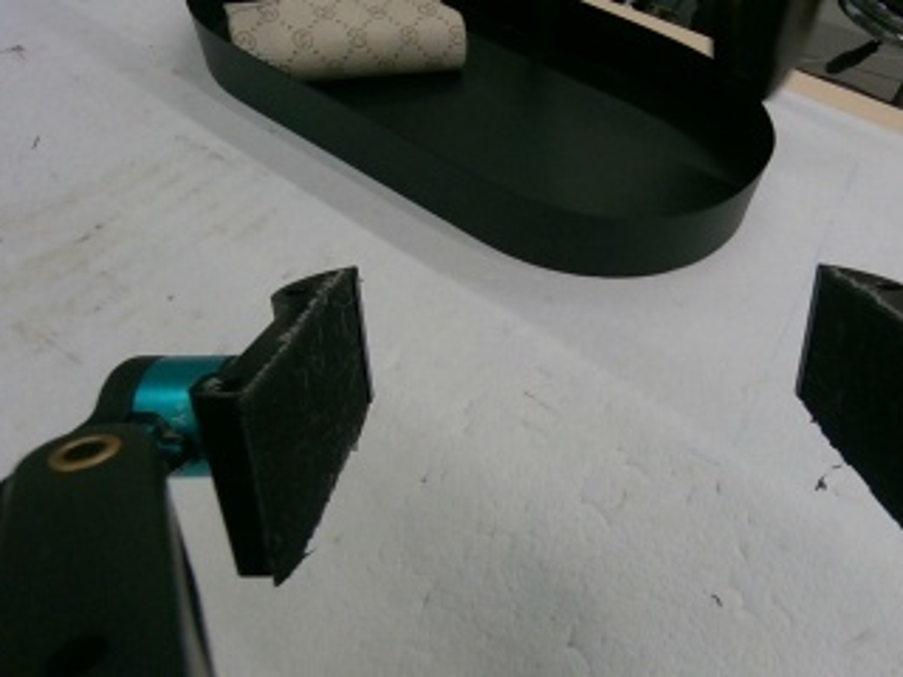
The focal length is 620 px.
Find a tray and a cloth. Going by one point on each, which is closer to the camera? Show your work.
Tray: at (560, 212), depth ~ 21.6 cm
Cloth: at (354, 35), depth ~ 28.3 cm
Compare the depths: 21.6 < 28.3
Closer to the camera: tray
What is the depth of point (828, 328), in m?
0.104
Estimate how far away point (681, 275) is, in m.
0.241
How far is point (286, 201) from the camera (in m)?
0.243
